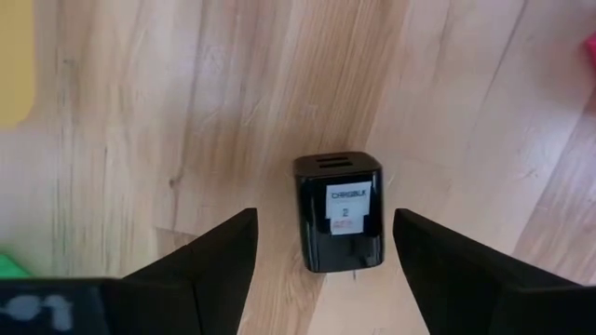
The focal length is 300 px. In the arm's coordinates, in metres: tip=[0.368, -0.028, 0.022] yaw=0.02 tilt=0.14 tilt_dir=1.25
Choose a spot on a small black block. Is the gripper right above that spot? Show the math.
Small black block: pixel (340, 223)
Spot straight below the gripper: (327, 223)
Offset right in the picture ≈ 0.004 m
Offset up in the picture ≈ 0.001 m
Picture right, in the arm's axes = (cos(yaw), sin(yaw)) = (cos(0.02), sin(0.02)) = (1.000, 0.020)
Picture up, in the arm's axes = (-sin(yaw), cos(yaw)) = (-0.020, 1.000)
Move = offset right × picture right + offset up × picture up = 0.004 × (1.000, 0.020) + 0.001 × (-0.020, 1.000) = (0.004, 0.001) m
Target = tip + move = (0.368, -0.028) + (0.004, 0.001) = (0.372, -0.027) m
Distance to move = √(0.004² + 0.001²) = 0.004 m
Lined up (within 0.02 m)? 0.004 < 0.02, so yes
